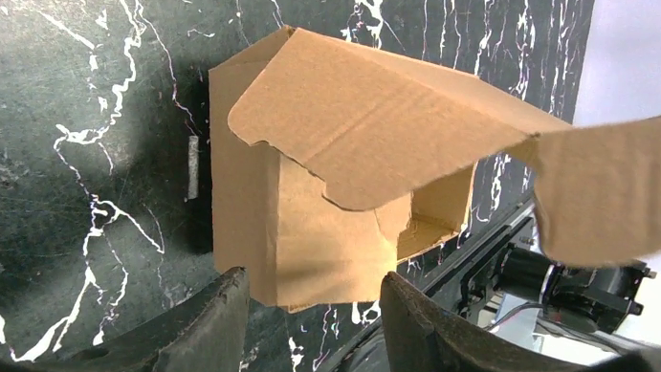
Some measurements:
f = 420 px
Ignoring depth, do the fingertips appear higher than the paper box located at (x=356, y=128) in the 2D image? No
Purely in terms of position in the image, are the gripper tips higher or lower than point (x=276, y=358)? Higher
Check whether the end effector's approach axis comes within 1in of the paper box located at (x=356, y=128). No
